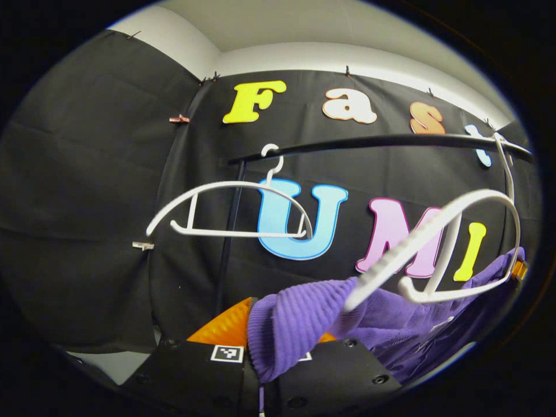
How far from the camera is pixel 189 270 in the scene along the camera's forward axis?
2.479ft

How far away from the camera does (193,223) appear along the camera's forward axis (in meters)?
0.78

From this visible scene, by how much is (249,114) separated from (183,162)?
0.43 metres

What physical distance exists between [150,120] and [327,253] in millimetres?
1057

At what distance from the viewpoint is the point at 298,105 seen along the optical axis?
73.4 centimetres

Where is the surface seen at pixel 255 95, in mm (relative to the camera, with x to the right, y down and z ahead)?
(-99, -662, 791)

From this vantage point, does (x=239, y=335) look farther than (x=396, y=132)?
No

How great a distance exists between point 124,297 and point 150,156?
0.82 metres

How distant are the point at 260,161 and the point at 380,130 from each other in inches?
21.19

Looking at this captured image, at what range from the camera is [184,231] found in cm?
22.2

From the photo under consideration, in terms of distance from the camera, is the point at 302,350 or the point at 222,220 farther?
the point at 222,220

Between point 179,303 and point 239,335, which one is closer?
point 239,335

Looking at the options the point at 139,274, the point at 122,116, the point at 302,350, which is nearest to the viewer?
the point at 302,350

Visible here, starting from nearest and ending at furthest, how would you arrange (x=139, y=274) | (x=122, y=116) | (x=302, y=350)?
(x=302, y=350) < (x=122, y=116) < (x=139, y=274)

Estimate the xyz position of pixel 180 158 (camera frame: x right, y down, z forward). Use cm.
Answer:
(-50.2, -29.8, 83.9)

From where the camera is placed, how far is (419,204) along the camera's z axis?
1.858 ft

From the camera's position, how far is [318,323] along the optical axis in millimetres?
82

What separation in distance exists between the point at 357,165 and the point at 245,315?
0.69m

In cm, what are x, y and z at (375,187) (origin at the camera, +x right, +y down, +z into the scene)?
(36.4, -9.0, 62.4)

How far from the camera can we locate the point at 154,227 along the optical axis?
0.651ft

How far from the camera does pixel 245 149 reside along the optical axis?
2.498 feet

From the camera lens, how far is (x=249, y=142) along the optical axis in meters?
0.76

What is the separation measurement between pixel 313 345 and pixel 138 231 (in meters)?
0.93
